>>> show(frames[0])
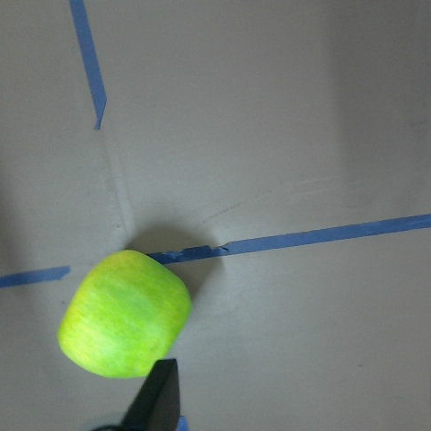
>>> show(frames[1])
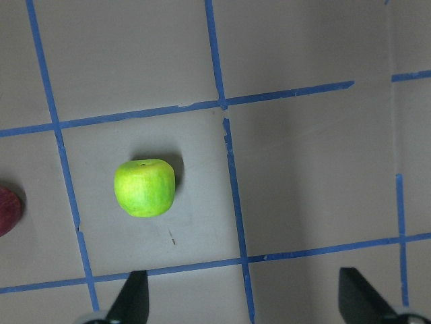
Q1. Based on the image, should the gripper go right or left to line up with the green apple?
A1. Left

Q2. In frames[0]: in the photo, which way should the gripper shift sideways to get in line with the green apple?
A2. Left

